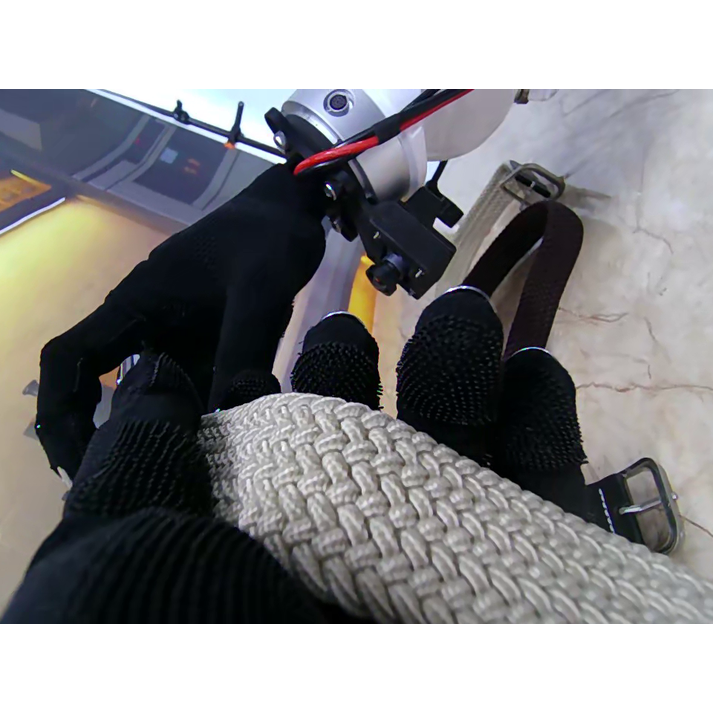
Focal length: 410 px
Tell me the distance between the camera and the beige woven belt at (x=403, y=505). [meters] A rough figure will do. 0.06
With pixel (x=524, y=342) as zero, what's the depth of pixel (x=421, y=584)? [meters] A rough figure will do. -0.24
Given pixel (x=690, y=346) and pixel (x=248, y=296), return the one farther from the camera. pixel (x=690, y=346)
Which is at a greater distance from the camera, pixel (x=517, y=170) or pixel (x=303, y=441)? pixel (x=517, y=170)
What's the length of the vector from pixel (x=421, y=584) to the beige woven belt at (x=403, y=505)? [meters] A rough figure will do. 0.01
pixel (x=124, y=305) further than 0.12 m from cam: Yes.
